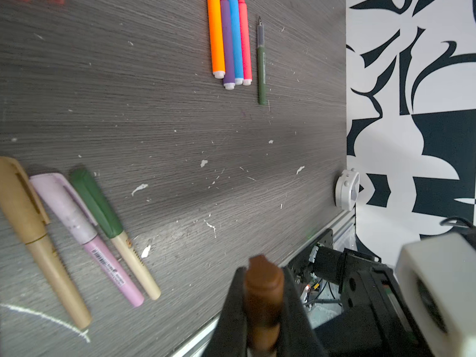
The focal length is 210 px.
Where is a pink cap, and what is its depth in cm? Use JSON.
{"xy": [56, 191], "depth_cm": 15.0}
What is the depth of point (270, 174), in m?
0.361
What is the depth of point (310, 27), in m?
0.454
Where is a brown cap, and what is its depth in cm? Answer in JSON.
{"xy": [264, 276], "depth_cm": 6.2}
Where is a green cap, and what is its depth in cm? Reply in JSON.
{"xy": [83, 182], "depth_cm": 16.1}
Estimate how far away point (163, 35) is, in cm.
21.8
